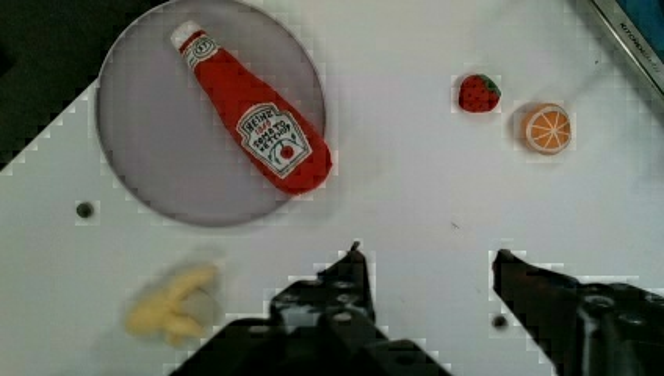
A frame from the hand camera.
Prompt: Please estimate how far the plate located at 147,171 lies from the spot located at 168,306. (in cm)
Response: 14.5

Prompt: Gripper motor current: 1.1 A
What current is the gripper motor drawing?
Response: The gripper motor is drawing 1.1 A.

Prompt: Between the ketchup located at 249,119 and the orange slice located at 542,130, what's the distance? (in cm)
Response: 31.6

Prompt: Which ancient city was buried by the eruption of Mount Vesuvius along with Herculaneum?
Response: Pompeii

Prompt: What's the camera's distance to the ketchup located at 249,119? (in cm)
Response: 47.3

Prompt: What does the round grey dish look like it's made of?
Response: Probably plastic

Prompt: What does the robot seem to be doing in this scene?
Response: It seems to be picking up or sorting toy food items on a white table.

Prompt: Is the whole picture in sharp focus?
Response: No, the picture is a bit soft, and the yellow object at the lower left is especially blurry.

